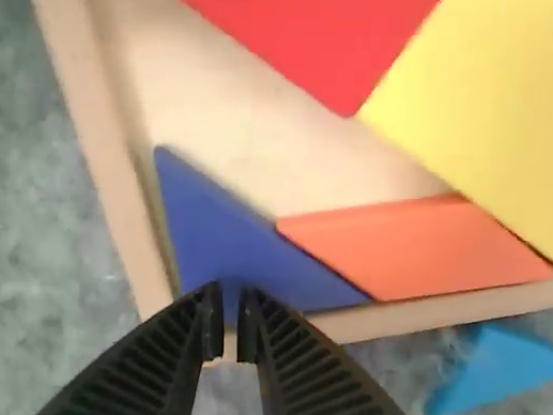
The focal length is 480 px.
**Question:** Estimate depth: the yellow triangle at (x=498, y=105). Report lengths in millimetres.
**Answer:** 117 millimetres

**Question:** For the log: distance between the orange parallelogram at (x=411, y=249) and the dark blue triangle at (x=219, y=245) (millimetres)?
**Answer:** 51 millimetres

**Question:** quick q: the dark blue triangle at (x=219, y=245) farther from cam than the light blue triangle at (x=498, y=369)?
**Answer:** No

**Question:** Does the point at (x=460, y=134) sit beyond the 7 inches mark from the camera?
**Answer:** No

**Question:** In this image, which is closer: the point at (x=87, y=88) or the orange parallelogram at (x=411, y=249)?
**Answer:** The point at (x=87, y=88)

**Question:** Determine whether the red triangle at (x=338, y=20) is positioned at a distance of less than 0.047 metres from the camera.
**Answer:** No

